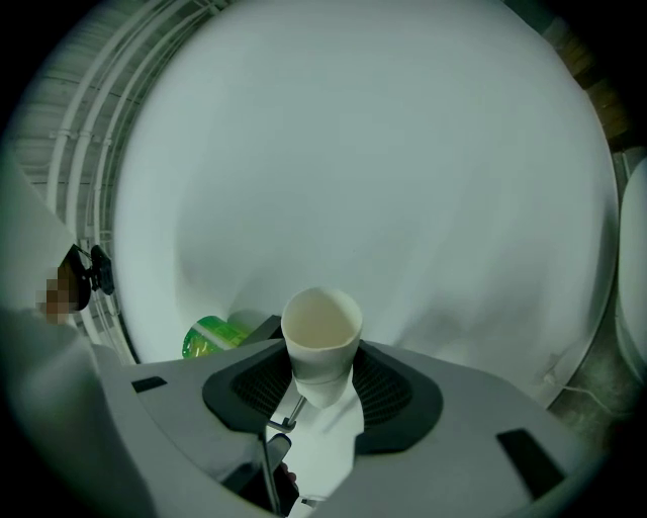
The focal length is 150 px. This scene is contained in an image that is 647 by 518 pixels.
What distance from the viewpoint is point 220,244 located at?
0.21 metres

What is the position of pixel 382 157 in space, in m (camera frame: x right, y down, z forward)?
(0.067, -0.114, 0.146)

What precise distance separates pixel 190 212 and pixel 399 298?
368mm

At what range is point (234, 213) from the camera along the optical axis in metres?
0.20

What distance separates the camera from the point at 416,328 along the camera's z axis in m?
0.17

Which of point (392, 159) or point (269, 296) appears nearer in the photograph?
point (392, 159)

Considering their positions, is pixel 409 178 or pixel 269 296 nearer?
pixel 409 178

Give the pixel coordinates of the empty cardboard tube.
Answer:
[321, 339]

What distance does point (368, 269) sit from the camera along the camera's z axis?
6.71 inches

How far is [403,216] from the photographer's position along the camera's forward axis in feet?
0.50

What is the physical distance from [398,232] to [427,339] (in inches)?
5.77

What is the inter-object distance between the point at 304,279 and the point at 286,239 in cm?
5.6

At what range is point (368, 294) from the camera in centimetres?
17.5

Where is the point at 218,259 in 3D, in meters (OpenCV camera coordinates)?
(-0.170, 0.000, 0.221)

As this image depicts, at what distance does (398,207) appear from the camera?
0.497 ft

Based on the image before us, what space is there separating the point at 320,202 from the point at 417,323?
0.621 ft

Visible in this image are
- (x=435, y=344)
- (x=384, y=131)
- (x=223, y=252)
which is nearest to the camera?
(x=384, y=131)

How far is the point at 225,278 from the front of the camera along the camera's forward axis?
22.3 cm
